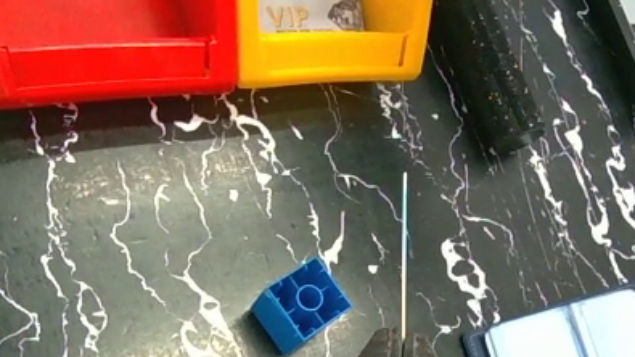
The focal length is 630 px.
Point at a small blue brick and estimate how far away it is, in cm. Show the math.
Location: (304, 301)
Edges: (266, 329), (334, 281)
Size in the image = sqrt((334 - 266)**2 + (329 - 281)**2) = 83 px
Physical size ~ 4.3 cm
Depth = focal length * physical size / size in the image = 630 * 4.3 / 83 = 32.6 cm
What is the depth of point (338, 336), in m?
0.355
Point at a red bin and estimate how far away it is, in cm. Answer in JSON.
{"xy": [73, 12], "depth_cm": 34.4}
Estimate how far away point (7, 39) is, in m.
0.323
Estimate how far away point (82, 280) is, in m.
0.307
